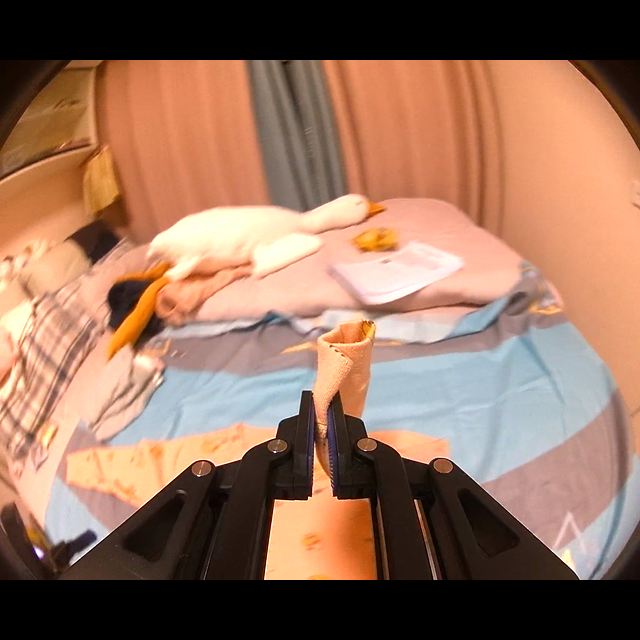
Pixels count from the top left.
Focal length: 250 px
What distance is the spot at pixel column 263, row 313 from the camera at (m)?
0.568 m
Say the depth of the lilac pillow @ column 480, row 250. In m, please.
0.589 m
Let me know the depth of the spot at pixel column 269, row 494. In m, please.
0.061 m
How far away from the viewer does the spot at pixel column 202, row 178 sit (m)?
1.061 m
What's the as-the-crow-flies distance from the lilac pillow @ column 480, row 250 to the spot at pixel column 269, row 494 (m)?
0.782 m
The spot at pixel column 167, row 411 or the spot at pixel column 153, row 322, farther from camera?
the spot at pixel column 153, row 322
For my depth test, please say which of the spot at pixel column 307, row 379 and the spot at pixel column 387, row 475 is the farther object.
the spot at pixel column 307, row 379
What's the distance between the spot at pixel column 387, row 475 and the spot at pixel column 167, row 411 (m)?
0.496 m
